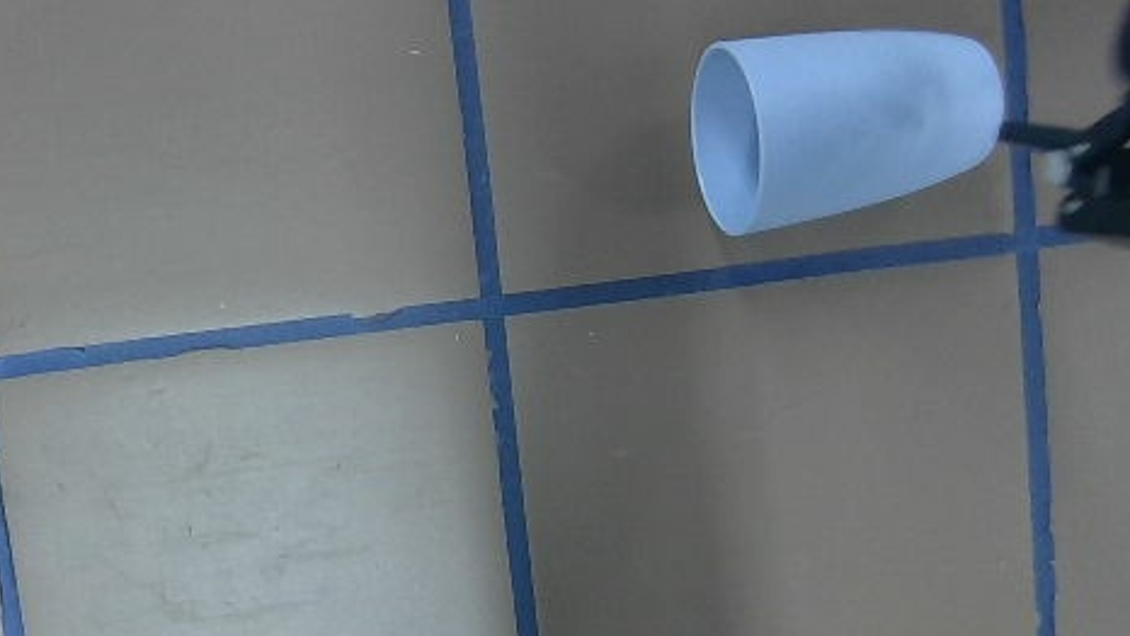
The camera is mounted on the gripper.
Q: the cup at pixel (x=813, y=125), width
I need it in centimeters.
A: 6.8 cm
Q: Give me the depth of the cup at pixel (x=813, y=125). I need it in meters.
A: 0.426 m
